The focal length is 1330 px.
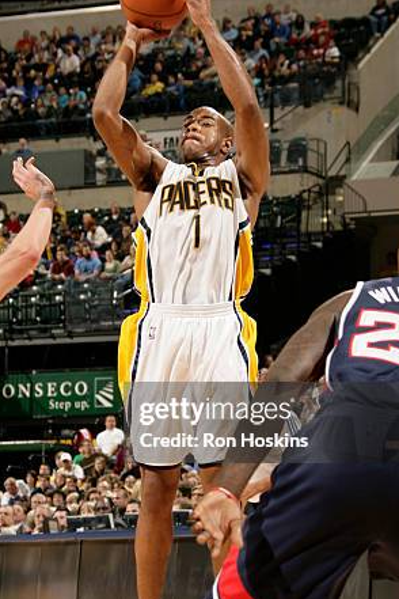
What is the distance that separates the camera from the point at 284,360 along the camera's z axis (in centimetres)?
362

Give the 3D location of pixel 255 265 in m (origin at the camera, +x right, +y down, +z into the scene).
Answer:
(0.83, -0.50, 19.52)

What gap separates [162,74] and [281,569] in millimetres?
22582

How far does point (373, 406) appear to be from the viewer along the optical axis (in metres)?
3.48

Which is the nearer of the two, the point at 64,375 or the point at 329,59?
the point at 64,375

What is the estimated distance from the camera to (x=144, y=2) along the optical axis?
19.0 feet

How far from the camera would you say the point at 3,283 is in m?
4.49

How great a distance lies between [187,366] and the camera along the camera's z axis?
558cm

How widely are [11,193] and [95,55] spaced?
13.2 feet

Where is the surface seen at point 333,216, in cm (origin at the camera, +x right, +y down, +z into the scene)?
(216, -134, 2154)

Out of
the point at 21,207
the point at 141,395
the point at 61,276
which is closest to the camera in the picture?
the point at 141,395

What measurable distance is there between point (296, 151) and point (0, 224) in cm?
512

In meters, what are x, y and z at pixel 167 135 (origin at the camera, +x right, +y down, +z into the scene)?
(-0.56, -2.87, 23.26)

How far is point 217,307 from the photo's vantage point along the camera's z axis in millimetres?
5678

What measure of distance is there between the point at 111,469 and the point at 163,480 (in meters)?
9.09

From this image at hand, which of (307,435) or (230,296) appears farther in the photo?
(230,296)

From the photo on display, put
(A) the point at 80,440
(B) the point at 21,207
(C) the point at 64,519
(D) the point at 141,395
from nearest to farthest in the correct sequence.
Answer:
(D) the point at 141,395, (C) the point at 64,519, (A) the point at 80,440, (B) the point at 21,207

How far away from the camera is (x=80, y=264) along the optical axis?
2009 centimetres

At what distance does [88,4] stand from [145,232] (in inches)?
1004

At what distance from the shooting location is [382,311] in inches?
142

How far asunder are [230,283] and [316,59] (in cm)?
1881

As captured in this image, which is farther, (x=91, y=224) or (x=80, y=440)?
(x=91, y=224)

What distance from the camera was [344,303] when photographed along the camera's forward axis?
12.1 ft
